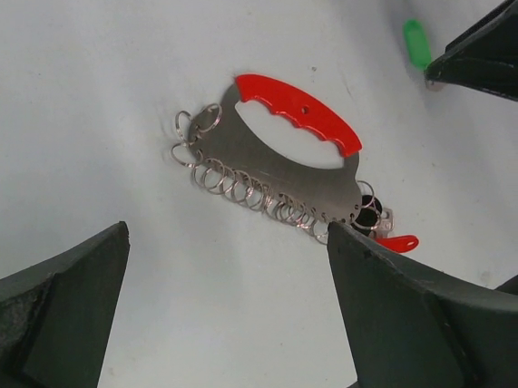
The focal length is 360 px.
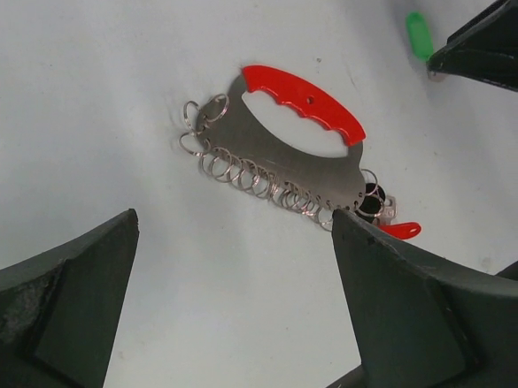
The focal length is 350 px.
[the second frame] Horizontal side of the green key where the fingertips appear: left
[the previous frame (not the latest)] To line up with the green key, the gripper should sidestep right.
